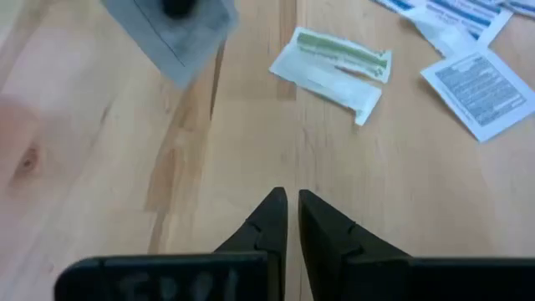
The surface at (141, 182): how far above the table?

0 cm

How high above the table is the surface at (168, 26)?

5 cm

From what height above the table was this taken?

12 cm

